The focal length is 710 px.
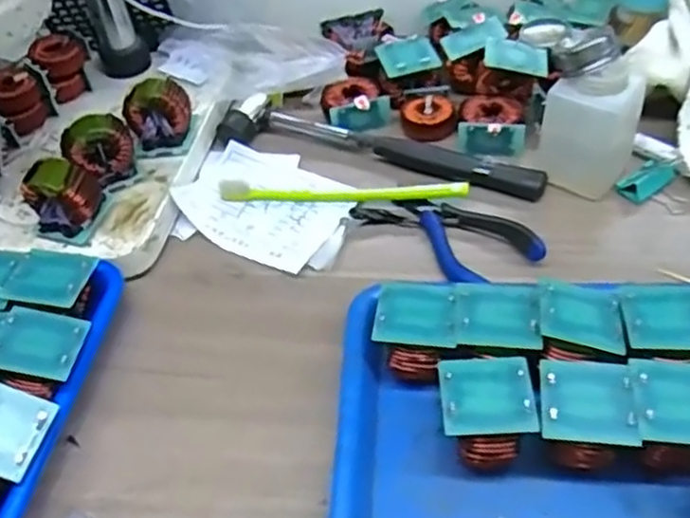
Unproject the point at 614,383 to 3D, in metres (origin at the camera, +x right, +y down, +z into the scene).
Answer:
(0.139, 0.064, 0.367)

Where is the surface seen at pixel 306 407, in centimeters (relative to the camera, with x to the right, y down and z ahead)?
(-2.4, 9.2, 44.0)

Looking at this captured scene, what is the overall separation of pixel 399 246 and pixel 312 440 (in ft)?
0.541

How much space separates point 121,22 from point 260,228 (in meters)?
0.254

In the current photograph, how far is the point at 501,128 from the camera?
21.86 inches

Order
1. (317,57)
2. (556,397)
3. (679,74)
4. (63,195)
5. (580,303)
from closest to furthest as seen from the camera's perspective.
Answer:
(556,397) < (580,303) < (63,195) < (679,74) < (317,57)

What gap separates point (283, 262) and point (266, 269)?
0.53 inches

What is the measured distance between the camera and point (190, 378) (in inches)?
18.04

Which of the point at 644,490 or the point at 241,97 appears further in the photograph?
the point at 241,97

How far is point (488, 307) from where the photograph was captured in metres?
0.411

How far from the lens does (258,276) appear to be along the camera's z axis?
0.502 meters

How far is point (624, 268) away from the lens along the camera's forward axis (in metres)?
0.485

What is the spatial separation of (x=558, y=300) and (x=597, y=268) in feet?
0.305

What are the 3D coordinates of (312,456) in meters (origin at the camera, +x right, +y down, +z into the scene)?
(-0.019, 0.116, 0.418)

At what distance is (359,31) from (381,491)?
426mm

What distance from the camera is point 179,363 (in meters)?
0.465

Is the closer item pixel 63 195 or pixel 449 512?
pixel 449 512

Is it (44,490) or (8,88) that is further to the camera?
(8,88)

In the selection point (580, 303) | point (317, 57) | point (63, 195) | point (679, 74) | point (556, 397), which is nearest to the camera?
point (556, 397)

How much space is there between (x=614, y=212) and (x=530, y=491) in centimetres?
23.2

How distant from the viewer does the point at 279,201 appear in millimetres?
554

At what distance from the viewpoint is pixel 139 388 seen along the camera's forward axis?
451 mm

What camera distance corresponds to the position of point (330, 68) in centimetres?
60.3
